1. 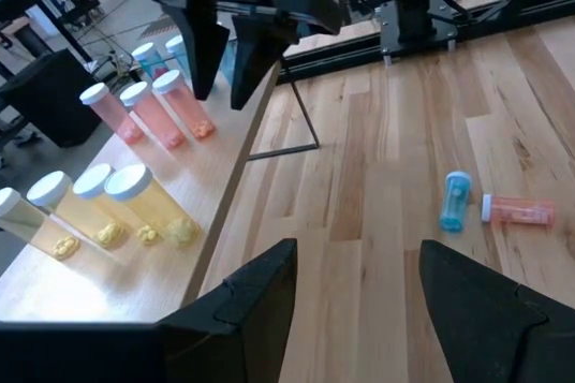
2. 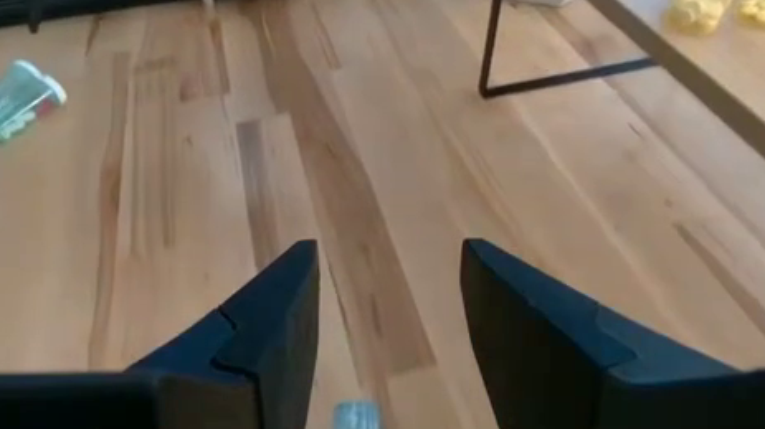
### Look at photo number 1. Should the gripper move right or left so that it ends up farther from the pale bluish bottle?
left

